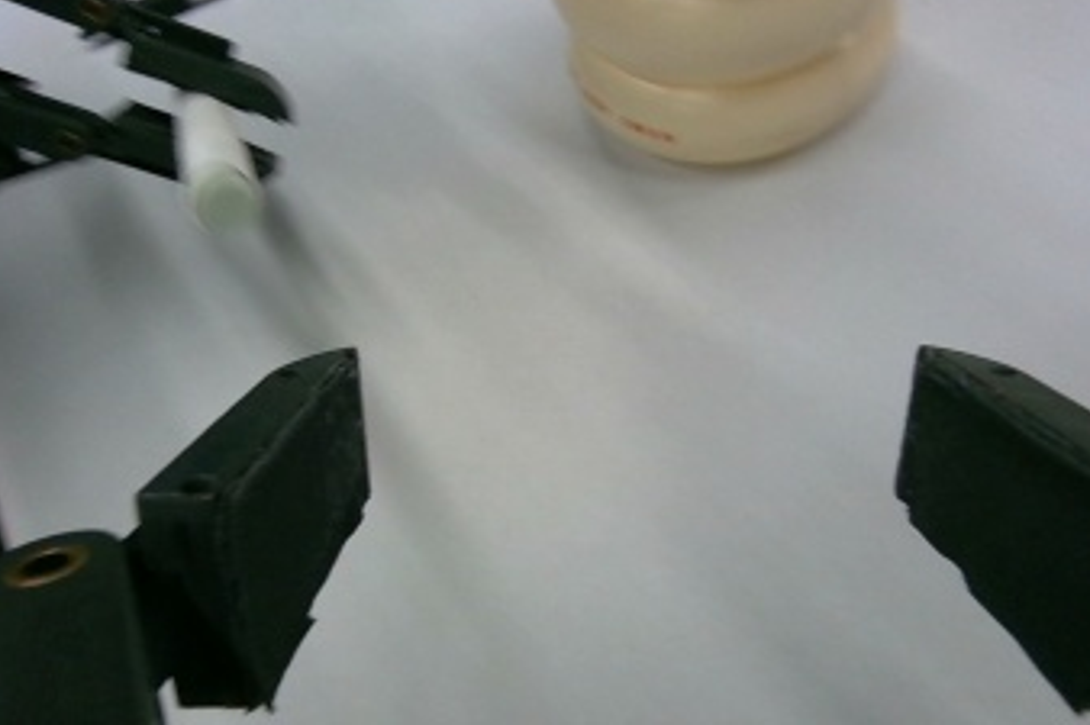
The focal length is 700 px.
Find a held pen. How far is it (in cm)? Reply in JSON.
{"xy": [220, 172], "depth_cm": 14.8}
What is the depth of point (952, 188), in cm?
20.4
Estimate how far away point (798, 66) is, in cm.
18.6
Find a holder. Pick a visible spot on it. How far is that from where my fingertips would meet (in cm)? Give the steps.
Where the fingertips would meet: pixel (625, 378), depth ≈ 11.2 cm
Holder: pixel (723, 62), depth ≈ 17.9 cm
Forward = object depth - fingertip depth = 17.9 - 11.2 = 6.7 cm
Right of the fingertips ≈ 3.1 cm
Down from the fingertips ≈ -7.7 cm
Straight-line distance = √(forward² + right² + down²) = √(6.7² + 3.1² + (-7.7)²) = 10.7 cm
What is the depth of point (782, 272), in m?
0.202
